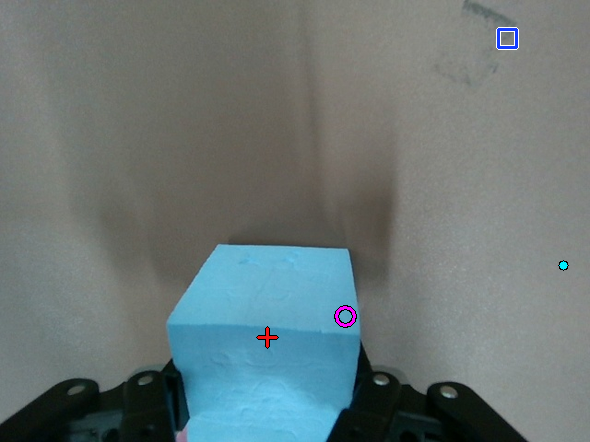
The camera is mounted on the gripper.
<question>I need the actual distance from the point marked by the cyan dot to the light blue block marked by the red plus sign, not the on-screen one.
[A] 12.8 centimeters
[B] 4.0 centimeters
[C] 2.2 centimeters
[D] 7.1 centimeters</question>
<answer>A</answer>
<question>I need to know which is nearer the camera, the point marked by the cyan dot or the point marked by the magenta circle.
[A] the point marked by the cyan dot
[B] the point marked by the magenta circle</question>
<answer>B</answer>
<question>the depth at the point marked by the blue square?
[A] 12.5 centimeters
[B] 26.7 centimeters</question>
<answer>A</answer>
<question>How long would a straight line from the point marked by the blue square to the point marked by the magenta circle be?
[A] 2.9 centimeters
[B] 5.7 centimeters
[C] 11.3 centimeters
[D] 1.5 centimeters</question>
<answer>C</answer>
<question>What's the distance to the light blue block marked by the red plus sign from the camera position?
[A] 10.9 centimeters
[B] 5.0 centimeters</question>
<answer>A</answer>
